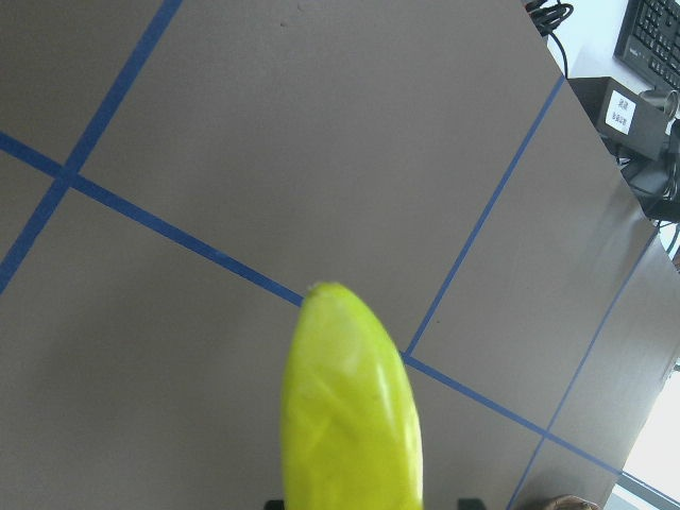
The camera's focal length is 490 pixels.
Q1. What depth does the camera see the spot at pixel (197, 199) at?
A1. It's 38.9 cm away.

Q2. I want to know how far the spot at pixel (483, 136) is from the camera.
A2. About 55.8 cm.

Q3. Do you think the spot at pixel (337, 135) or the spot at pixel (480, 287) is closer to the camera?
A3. The closer one is the spot at pixel (337, 135).

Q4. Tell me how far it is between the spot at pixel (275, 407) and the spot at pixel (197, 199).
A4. That's roughly 22.2 cm.

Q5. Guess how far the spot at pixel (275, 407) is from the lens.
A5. 48.5 cm from the camera.

